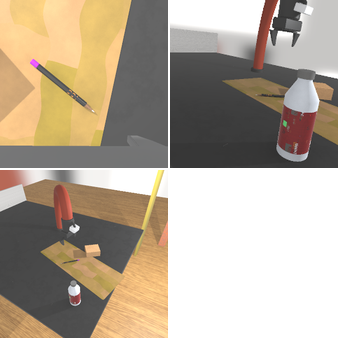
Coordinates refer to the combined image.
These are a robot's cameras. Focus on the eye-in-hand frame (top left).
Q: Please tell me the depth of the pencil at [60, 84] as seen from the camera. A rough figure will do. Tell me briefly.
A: 288mm from the camera.
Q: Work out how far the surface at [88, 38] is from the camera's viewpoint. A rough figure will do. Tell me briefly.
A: About 287mm.
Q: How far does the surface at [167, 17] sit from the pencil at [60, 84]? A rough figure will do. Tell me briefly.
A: The distance is about 198mm.
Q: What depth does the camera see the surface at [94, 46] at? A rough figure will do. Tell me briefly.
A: Estimated at 291mm.
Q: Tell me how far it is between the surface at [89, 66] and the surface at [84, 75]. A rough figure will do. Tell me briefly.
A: Best guess: 18mm.
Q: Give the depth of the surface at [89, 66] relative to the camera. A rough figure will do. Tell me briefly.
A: Roughly 296mm.
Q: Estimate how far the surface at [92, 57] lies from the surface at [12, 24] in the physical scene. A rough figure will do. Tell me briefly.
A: Straight line: 137mm.
